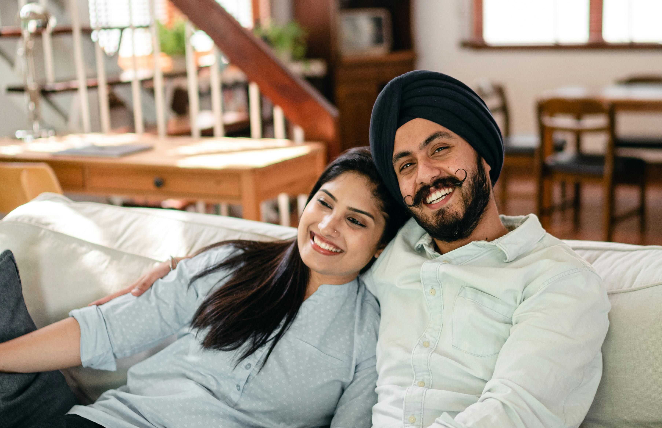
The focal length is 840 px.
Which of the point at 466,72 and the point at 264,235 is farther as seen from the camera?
the point at 466,72

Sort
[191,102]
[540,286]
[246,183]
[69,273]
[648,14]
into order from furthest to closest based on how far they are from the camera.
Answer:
[648,14]
[191,102]
[246,183]
[69,273]
[540,286]

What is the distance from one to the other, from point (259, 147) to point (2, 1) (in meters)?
1.62

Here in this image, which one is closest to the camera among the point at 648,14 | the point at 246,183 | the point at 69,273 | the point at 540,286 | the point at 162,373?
the point at 540,286

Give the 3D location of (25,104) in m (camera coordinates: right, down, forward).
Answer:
(-1.39, -0.50, 3.96)

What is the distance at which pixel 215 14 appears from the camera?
11.0 feet

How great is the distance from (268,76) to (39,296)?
1.61 metres

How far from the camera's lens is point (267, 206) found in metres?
4.58

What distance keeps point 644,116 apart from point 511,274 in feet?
17.3

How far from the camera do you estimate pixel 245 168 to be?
2833 millimetres

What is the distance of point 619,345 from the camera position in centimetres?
143

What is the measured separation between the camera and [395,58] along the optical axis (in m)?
6.49

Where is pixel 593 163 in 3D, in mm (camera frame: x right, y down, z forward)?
(1437, -276, 4556)

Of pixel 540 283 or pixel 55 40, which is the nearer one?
pixel 540 283

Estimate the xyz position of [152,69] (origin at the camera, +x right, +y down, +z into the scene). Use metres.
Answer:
(-1.04, -0.84, 5.02)

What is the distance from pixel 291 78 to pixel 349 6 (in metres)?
3.57

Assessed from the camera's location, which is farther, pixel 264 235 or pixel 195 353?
pixel 264 235

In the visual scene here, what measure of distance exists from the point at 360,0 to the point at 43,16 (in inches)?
151

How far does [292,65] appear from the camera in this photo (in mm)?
5853

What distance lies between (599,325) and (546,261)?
0.14 metres

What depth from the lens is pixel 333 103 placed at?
6226 mm

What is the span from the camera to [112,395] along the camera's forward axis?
1669mm

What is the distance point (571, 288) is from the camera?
1.38 m
